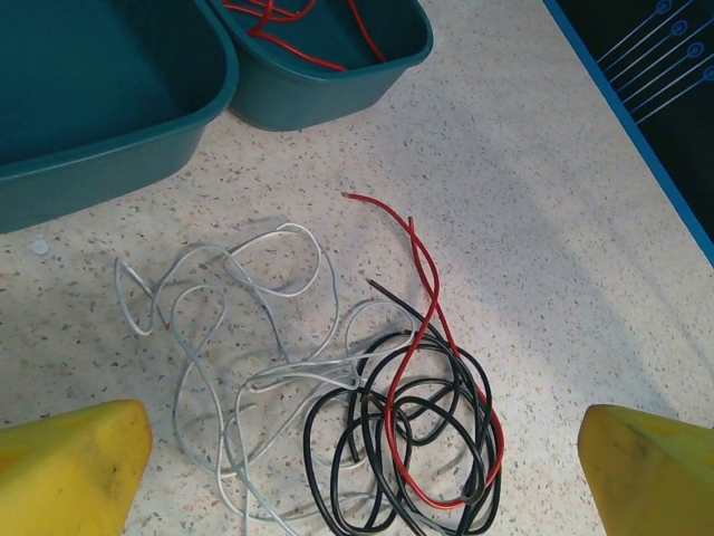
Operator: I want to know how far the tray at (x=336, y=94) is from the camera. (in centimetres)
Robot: Around 26.1 centimetres.
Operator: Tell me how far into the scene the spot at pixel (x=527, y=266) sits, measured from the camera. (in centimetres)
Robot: I'd say 35.7 centimetres.
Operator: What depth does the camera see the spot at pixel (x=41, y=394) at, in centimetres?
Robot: Depth: 17.7 centimetres.
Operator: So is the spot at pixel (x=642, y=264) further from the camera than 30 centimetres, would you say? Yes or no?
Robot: yes
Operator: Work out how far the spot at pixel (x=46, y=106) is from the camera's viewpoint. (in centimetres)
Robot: Roughly 22.1 centimetres from the viewpoint.
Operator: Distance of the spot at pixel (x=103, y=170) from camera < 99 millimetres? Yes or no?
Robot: no
